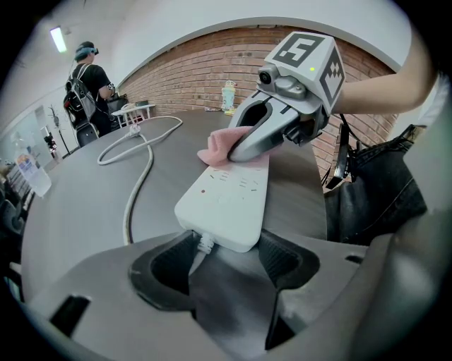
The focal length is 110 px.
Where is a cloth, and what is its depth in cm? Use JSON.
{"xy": [222, 144], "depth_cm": 12.5}
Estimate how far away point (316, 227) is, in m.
0.12
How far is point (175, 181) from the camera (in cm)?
16.3
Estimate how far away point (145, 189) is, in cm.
14.3
